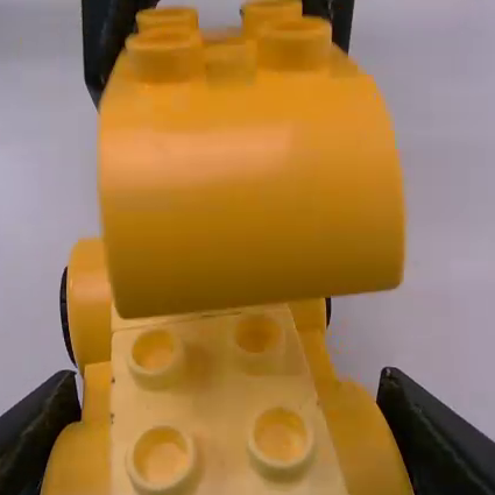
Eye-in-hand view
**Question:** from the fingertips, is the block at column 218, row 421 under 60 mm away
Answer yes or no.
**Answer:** yes

